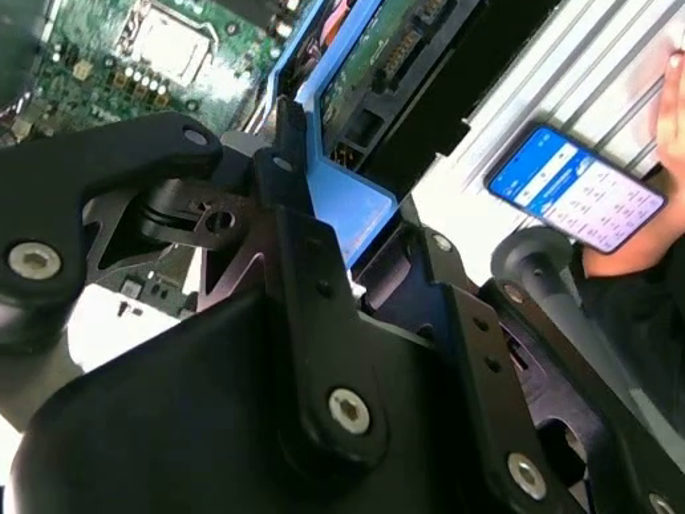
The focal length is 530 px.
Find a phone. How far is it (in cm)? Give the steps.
Position in the image: (550, 175)
Edge pixels: (554, 227), (595, 155)
Span in pixels = sqrt((595 - 554)^2 + (227 - 155)^2) = 83 px
Actual span: about 7.9 cm
Distance = focal length * actual span / span in pixels = 530 * 7.9 / 83 = 50.4 cm
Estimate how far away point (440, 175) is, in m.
0.49
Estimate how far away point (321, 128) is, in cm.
14.7
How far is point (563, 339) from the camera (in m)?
0.11
